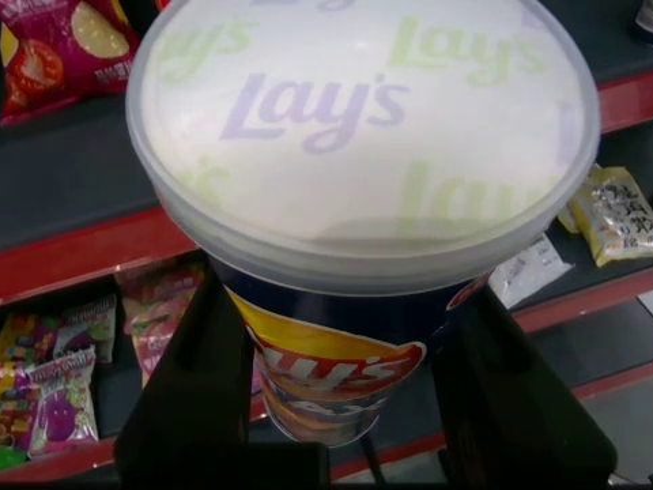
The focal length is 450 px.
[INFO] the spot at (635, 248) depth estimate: 74 centimeters
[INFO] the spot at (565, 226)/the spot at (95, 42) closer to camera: the spot at (95, 42)
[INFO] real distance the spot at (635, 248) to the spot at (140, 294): 84 centimeters
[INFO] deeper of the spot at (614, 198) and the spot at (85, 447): the spot at (614, 198)
